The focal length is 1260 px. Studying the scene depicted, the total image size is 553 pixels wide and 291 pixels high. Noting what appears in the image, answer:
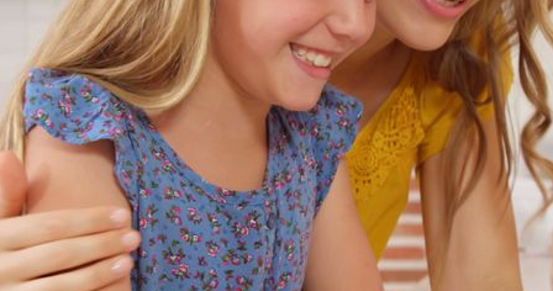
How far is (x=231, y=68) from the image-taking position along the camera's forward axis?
955 mm

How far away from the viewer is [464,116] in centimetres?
134

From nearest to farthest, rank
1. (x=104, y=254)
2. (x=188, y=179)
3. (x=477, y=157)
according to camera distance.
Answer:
(x=104, y=254), (x=188, y=179), (x=477, y=157)

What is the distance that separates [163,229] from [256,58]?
142 millimetres

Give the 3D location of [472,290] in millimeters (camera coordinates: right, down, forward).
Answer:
(191, 142, 1226)

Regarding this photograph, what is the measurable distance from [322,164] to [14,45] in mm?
3938

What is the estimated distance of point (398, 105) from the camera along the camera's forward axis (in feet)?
4.49

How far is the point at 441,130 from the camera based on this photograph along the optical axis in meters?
1.36

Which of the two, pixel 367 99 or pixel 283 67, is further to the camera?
pixel 367 99

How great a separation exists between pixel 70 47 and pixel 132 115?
0.07 m

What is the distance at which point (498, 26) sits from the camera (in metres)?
1.38

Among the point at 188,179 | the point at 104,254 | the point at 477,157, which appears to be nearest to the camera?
the point at 104,254

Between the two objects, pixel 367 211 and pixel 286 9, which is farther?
pixel 367 211

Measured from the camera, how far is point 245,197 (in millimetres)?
977

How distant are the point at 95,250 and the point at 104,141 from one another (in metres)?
0.11

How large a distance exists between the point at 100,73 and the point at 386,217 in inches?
25.7

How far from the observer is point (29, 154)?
2.83 feet

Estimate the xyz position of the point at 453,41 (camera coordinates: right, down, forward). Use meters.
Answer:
(0.19, -0.11, 1.35)

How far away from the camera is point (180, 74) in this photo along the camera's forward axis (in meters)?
0.92

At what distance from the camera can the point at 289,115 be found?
106cm

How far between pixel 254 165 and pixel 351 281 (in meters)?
0.13

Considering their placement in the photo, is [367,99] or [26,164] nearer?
[26,164]

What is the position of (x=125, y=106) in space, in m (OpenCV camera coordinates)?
(-0.11, -0.03, 0.90)
